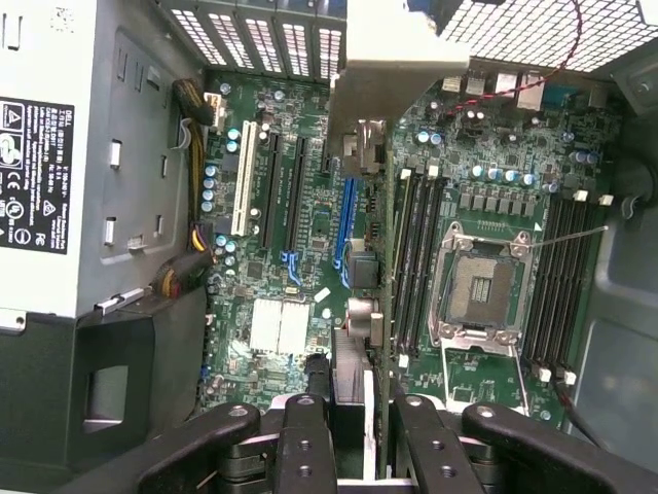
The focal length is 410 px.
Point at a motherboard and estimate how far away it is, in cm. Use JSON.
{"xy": [499, 179], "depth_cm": 31.9}
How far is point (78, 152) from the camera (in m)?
0.174
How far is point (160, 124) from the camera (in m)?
0.246
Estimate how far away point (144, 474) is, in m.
0.076
